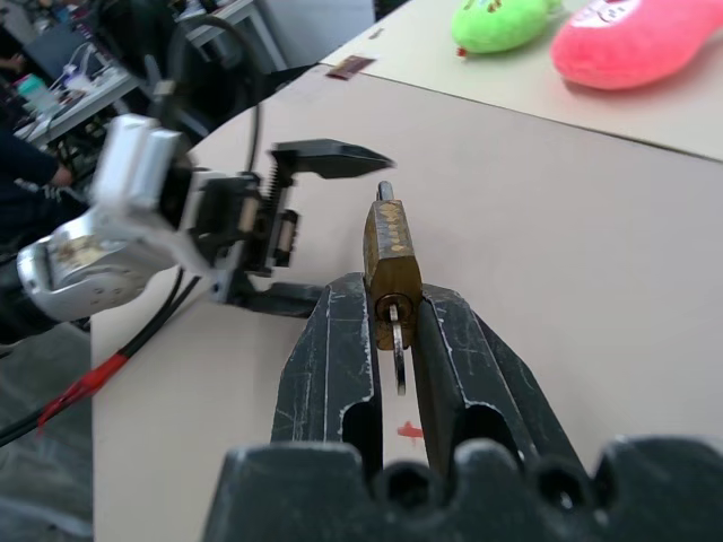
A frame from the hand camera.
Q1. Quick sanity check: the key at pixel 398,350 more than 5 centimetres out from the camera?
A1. yes

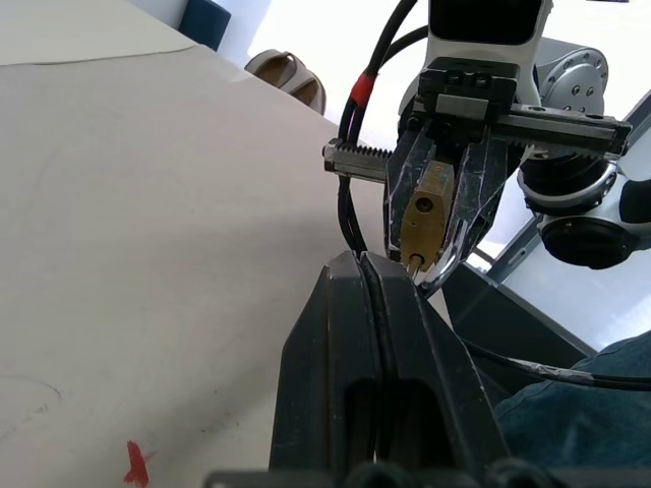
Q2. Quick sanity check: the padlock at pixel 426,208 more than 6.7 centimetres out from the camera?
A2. yes

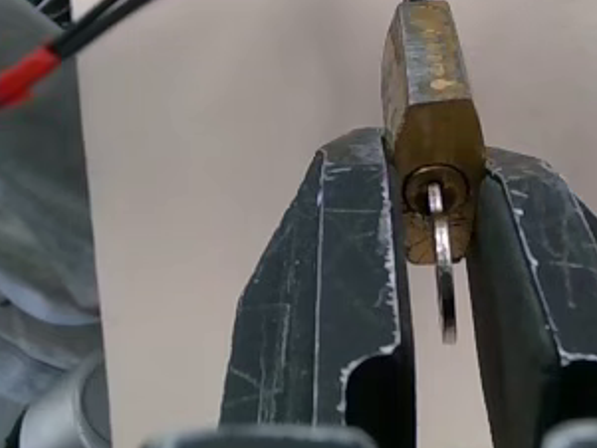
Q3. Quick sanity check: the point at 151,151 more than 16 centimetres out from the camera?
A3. yes

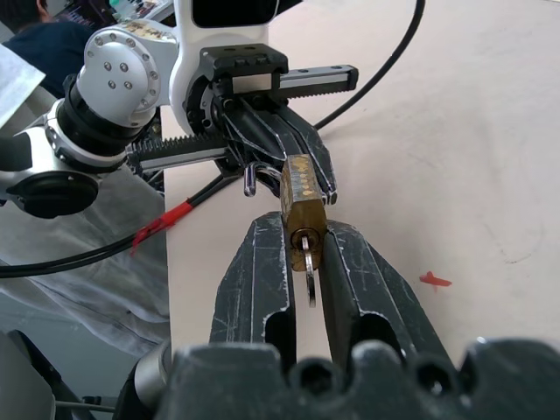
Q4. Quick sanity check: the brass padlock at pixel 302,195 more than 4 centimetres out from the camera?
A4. yes

